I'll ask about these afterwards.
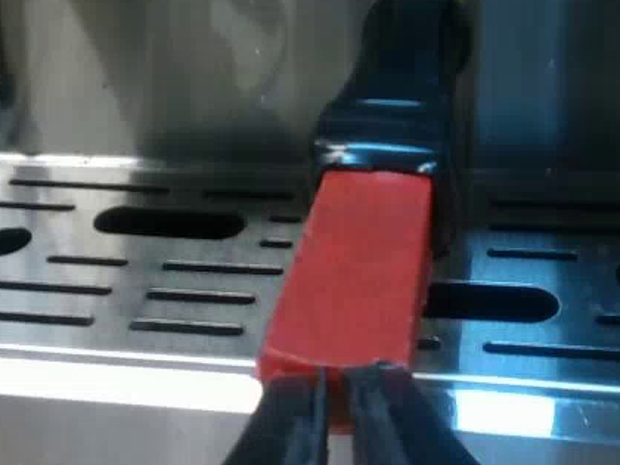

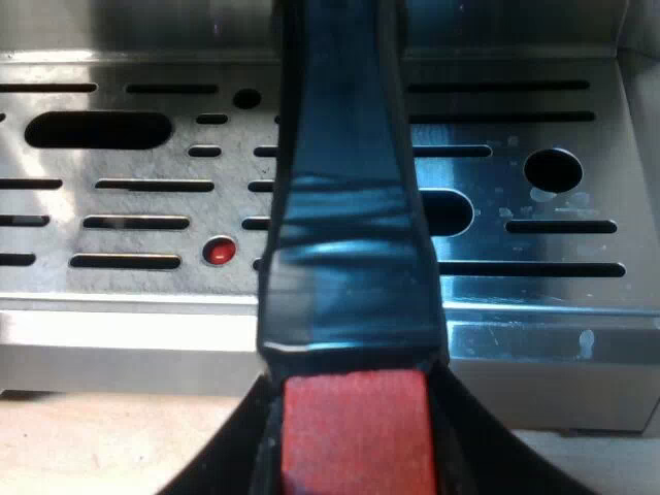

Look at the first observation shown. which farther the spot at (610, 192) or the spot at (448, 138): the spot at (610, 192)
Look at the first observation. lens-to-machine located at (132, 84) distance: 35.3 cm
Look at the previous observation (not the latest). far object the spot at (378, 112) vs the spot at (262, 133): the spot at (262, 133)
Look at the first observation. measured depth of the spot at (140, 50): 34.6 cm
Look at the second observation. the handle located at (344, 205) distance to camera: 9.5 cm
